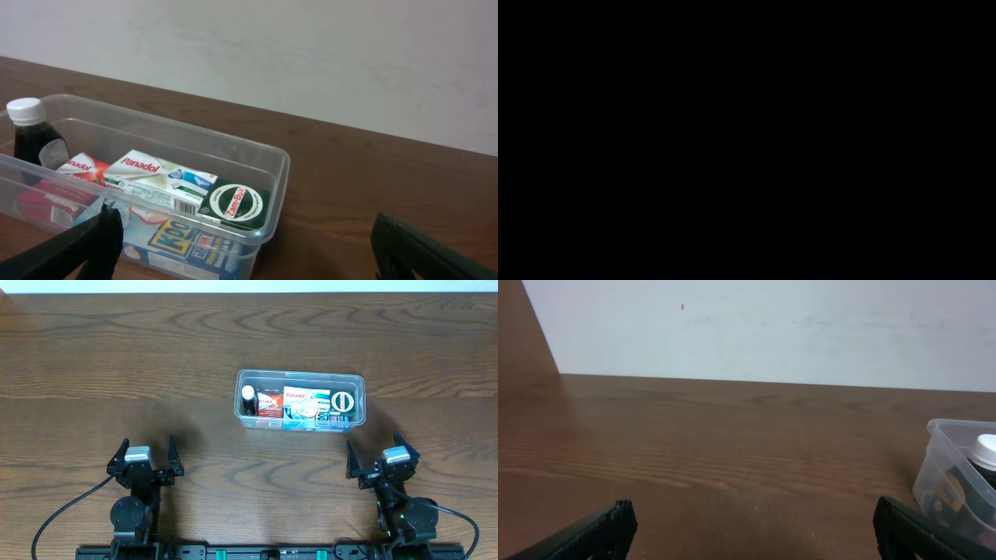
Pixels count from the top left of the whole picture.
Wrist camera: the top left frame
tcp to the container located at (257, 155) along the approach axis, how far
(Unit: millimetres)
That'd be 186 mm.
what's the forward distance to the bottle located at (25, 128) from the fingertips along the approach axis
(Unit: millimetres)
176 mm more.
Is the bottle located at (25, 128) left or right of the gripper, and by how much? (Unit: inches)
It comes to 9.4 in to the left.
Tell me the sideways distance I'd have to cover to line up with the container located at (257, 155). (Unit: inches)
My estimate is 0.4 in to the right.
